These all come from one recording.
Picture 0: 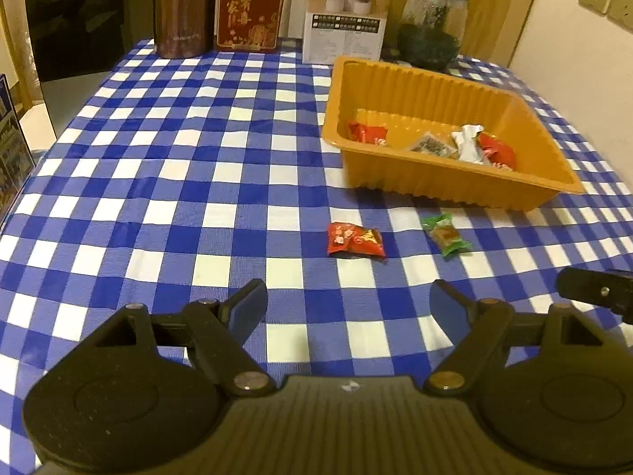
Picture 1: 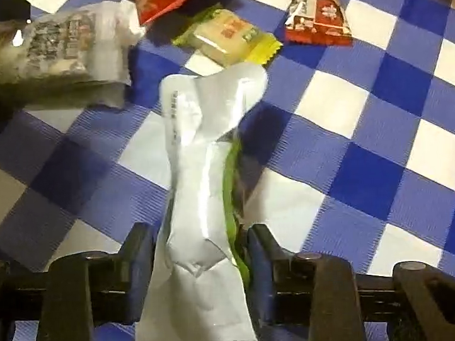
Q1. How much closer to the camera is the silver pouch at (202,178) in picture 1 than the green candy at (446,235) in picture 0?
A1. 0.133 meters.

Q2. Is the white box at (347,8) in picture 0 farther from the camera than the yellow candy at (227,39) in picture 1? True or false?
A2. True.

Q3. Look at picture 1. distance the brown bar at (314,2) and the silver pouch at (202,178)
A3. ~0.121 meters.

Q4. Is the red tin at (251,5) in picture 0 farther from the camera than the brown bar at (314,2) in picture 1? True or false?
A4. True.

